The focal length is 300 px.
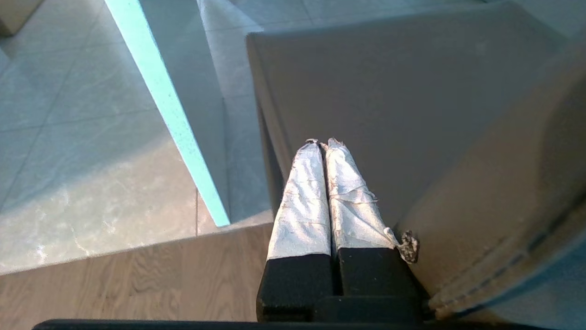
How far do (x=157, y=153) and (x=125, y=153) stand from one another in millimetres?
120

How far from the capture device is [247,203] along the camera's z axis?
929mm

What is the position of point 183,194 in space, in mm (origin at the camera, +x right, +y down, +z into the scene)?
(-349, 94, 958)

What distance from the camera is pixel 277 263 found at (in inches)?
3.13

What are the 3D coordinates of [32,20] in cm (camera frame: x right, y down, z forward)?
(-155.1, -85.9, 178.1)

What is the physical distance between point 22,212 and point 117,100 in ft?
1.836

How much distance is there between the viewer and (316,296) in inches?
2.77

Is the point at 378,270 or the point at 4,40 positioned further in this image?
the point at 4,40

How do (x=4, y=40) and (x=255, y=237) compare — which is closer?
(x=255, y=237)

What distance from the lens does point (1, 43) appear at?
1614 mm

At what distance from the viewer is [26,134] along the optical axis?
1160mm

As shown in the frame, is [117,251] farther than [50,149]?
No

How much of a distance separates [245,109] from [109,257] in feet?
2.284

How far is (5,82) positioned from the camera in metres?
1.384

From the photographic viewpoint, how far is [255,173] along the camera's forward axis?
100.3 centimetres

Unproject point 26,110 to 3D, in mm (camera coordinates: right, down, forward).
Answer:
(-1121, -231, 1254)

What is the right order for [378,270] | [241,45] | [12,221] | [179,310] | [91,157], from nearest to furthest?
[378,270], [179,310], [12,221], [91,157], [241,45]

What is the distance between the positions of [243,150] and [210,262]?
41.1 cm

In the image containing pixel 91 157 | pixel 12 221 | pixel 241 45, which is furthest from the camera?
pixel 241 45

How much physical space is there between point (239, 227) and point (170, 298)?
252 mm

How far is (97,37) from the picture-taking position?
64.36 inches

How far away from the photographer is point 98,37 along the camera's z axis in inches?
64.36

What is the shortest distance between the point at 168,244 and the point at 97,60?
3.798 feet
